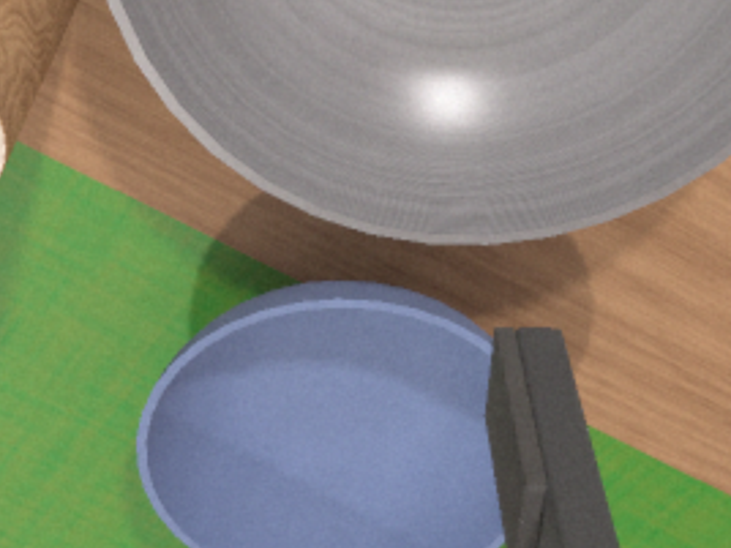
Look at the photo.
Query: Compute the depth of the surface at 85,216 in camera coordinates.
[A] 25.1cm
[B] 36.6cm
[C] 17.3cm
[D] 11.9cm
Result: [B]
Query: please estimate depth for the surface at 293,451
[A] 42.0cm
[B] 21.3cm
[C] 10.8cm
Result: [A]
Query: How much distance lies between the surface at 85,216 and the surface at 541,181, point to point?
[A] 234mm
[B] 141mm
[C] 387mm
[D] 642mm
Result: [B]
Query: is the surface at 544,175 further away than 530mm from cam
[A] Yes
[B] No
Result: [B]
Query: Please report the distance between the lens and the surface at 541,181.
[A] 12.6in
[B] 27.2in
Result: [A]
